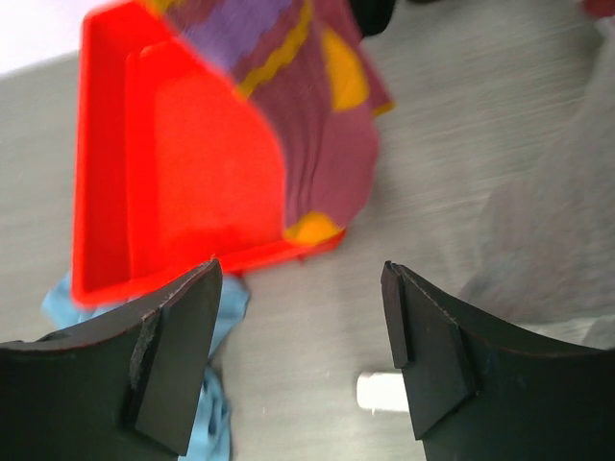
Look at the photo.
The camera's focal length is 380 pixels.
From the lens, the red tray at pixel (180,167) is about 505 millimeters away.
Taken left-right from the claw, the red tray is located 172 millimeters to the left.
